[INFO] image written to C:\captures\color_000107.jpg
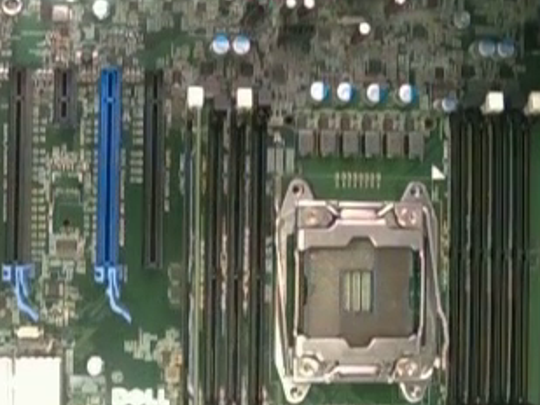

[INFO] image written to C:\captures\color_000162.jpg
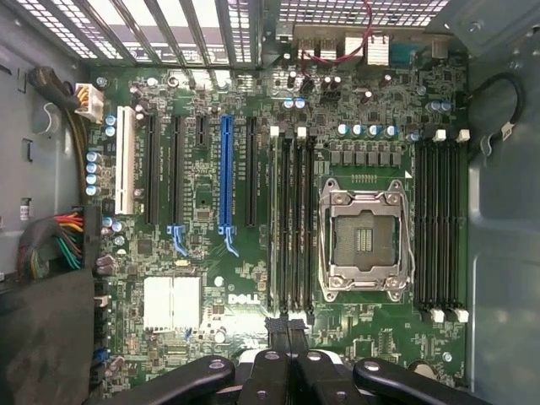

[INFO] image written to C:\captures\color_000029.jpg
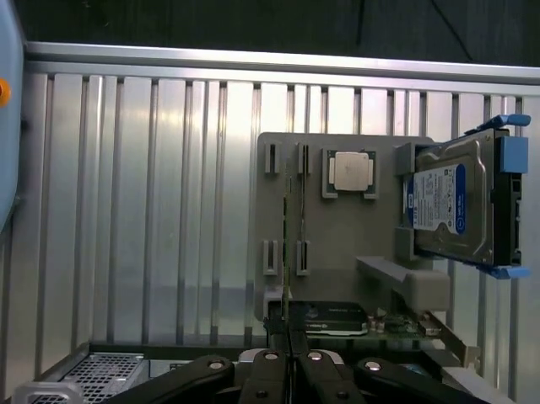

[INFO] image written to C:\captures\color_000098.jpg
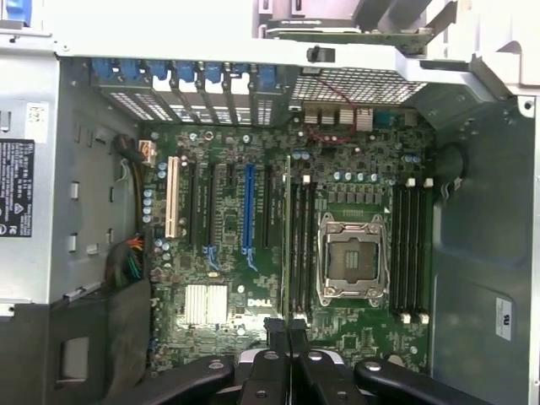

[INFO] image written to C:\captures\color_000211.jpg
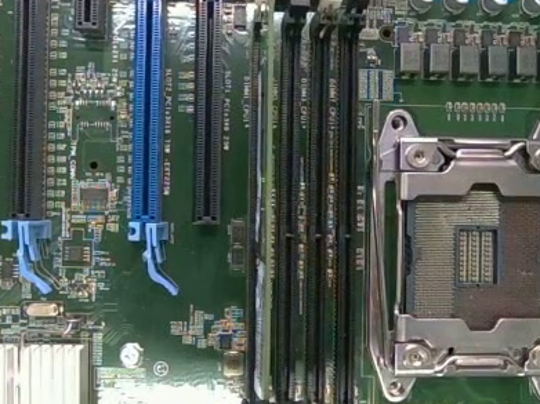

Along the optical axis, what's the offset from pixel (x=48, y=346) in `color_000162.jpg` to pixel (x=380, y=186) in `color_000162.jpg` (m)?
0.086

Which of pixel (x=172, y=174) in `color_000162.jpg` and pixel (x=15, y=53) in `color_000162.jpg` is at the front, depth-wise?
pixel (x=15, y=53) in `color_000162.jpg`

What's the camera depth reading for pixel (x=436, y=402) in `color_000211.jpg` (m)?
0.194

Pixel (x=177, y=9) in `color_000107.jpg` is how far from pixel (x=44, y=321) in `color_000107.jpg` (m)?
0.159

